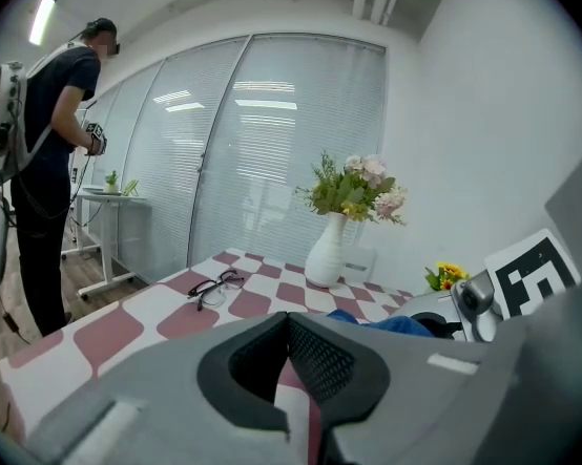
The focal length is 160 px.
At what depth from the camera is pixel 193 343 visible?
5.9cm

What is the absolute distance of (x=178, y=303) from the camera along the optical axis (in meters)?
0.204

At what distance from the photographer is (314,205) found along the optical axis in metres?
0.426

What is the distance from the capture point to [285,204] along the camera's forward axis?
0.919 m

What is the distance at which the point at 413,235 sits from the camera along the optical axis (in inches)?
31.03

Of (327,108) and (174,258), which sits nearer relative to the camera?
(327,108)

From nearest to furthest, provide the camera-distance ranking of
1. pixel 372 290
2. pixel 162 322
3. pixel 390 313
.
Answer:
1. pixel 162 322
2. pixel 390 313
3. pixel 372 290

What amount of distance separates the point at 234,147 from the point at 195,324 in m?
1.034

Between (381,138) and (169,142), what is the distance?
5.002 feet

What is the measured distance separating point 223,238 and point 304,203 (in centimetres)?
57.4

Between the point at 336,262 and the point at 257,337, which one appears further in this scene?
the point at 336,262

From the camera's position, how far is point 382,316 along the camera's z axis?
314 mm

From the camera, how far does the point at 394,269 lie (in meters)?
0.821

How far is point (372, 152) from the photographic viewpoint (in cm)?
81.9

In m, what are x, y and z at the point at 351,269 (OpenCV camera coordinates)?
(0.347, 0.210, 0.864)

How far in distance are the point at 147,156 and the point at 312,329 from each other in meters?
1.744

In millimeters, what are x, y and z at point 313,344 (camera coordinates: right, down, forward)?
(13, 61, 75)
